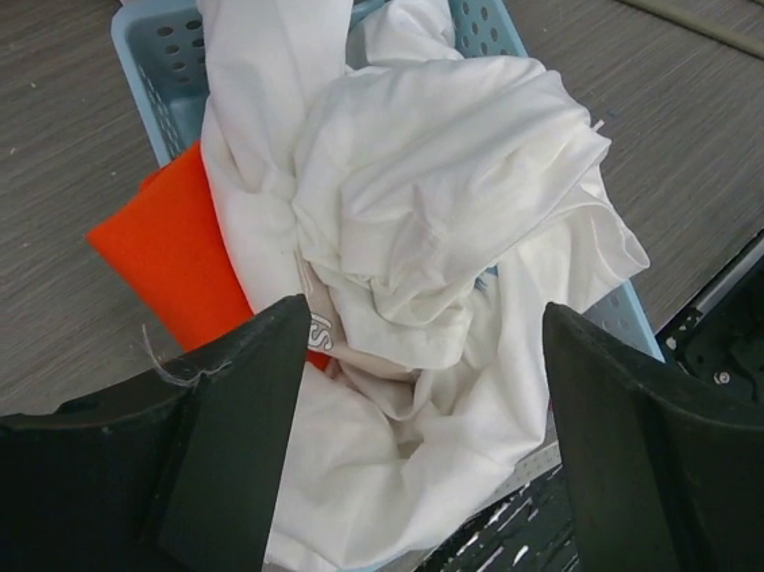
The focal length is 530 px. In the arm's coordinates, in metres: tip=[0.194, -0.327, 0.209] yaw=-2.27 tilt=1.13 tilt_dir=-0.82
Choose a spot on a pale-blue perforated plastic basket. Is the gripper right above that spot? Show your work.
Pale-blue perforated plastic basket: at (157, 33)
Going straight down, the gripper lands at: (370, 334)
Gap right in the image ~ -0.112 m
Gap up in the image ~ 0.152 m
Image right, in the arm's axes = (cos(yaw), sin(yaw)) = (cos(-2.27), sin(-2.27)) = (-0.644, -0.765)
Image up, in the arm's axes = (-sin(yaw), cos(yaw)) = (0.765, -0.644)
Move = gap right * image right + gap up * image up = -0.112 * (-0.644, -0.765) + 0.152 * (0.765, -0.644) = (0.188, -0.012) m
Goal = tip + move = (0.194, -0.327) + (0.188, -0.012) = (0.382, -0.339) m
Length of the move = sqrt(0.188**2 + (-0.012)**2) = 0.188 m
Lined up (within 0.02 m)? 0.188 >= 0.02, so no
